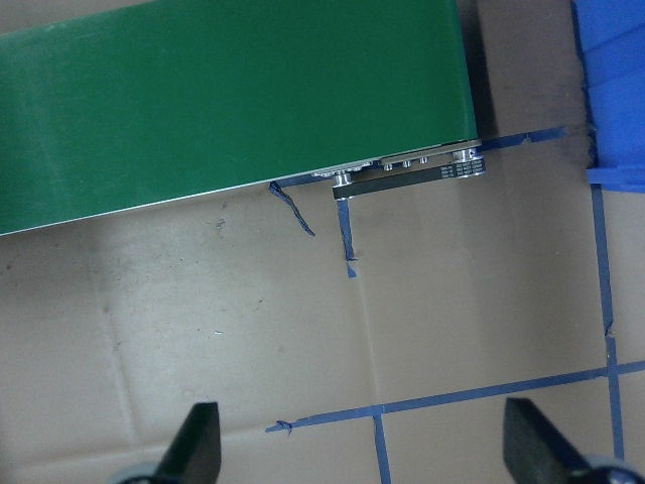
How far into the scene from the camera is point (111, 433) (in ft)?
1.57

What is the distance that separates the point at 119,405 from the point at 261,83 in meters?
0.35

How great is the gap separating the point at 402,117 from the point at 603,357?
1.044ft

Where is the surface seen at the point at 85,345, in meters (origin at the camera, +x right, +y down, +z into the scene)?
(-0.238, 0.103, 0.466)

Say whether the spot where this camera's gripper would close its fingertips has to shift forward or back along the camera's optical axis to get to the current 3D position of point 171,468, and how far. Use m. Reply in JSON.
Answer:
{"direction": "back", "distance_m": 0.049}

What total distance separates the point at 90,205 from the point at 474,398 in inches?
15.66

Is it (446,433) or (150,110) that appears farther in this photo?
(446,433)

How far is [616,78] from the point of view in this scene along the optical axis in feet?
1.25

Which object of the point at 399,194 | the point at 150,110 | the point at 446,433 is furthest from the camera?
the point at 446,433

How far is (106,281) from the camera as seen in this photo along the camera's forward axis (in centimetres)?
45.8

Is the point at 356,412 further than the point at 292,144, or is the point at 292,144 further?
the point at 356,412

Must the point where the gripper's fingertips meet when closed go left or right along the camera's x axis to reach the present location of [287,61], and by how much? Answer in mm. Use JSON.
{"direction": "left", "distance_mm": 40}

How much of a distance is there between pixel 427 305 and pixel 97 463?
0.38 m

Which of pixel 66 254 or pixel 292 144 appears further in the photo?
pixel 66 254

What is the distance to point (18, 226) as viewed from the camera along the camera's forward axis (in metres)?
0.38

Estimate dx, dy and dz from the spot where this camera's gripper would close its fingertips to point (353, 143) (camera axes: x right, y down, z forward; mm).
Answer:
(11, -135, 208)

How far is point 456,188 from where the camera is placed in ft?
1.46

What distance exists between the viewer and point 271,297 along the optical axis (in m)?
0.46

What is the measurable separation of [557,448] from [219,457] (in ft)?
0.32

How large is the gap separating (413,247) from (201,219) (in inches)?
8.11

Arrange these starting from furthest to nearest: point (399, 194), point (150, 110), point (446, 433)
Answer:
1. point (446, 433)
2. point (399, 194)
3. point (150, 110)

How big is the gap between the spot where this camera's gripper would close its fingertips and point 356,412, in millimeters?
334

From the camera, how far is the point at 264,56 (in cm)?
36.2

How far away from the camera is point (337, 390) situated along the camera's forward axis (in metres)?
0.47

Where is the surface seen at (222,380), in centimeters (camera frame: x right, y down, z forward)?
(-10.3, 13.9, 47.0)

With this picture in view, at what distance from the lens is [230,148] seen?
0.37 metres

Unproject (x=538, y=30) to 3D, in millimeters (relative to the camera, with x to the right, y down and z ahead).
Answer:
(195, -192, 425)
